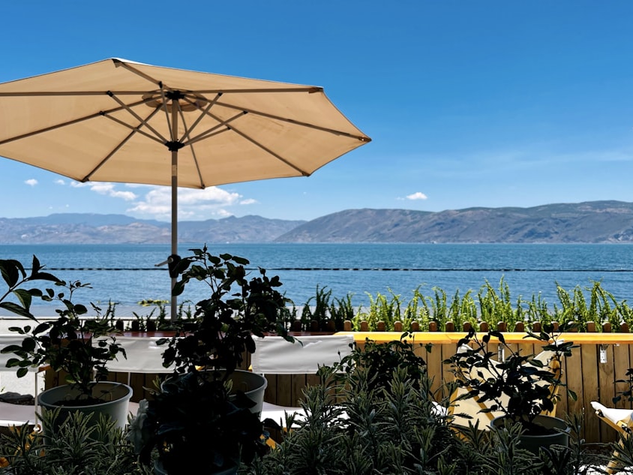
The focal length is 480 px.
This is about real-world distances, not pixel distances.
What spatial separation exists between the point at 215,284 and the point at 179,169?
3.92m

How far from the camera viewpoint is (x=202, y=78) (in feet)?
8.84

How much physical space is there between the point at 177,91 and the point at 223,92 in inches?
28.0

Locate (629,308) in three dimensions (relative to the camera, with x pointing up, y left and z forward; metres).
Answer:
(-0.60, -2.62, 4.07)

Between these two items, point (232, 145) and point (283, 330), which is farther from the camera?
point (232, 145)

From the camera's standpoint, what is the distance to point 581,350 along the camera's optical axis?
136 inches

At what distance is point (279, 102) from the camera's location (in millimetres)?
3286

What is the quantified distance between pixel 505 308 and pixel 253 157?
8.66 ft

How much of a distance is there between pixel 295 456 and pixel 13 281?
0.64 meters

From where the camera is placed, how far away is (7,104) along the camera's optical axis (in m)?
3.26

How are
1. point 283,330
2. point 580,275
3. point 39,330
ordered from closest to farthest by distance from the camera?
1. point 283,330
2. point 39,330
3. point 580,275

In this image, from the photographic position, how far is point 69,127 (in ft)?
12.8

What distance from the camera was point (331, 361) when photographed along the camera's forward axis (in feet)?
10.4

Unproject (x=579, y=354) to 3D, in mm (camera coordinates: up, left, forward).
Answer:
(-847, -1900, 3506)

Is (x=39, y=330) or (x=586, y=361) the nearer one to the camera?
(x=39, y=330)

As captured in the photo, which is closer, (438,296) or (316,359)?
(316,359)

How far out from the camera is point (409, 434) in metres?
0.92

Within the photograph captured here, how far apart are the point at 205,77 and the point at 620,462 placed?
2.53 meters

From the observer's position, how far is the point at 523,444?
1520mm

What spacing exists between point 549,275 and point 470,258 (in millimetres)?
26967

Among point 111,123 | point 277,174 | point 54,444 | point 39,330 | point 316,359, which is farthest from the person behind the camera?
point 277,174

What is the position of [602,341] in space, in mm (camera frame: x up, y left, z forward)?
(-756, -2073, 3520)

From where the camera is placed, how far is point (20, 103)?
3292 millimetres
